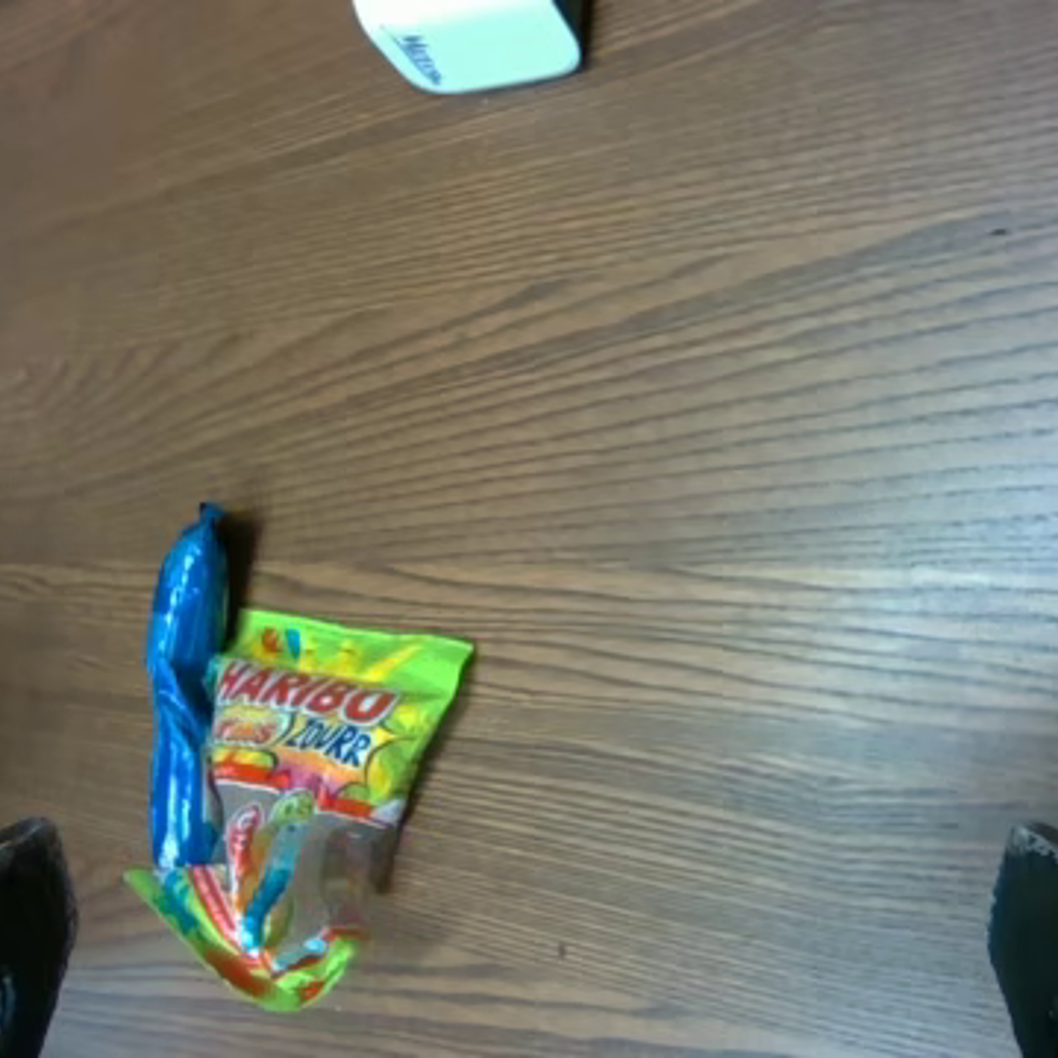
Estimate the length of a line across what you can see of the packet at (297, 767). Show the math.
Real span ≈ 14.6 cm
Endpoints: (221, 974), (348, 629)
Span in the image = √((348 - 221)² + (974 - 629)²) = 368 px
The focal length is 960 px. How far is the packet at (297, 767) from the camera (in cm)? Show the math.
Distance from the camera = focal length · real span / span in the image = 960 · 14.6 / 368 = 38.1 cm
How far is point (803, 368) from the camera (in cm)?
34.8
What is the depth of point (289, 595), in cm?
46.4
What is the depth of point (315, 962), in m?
0.35
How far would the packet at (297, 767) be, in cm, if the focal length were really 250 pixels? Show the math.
Distance from the camera = focal length · real span / span in the image = 250 · 14.6 / 368 = 9.9 cm
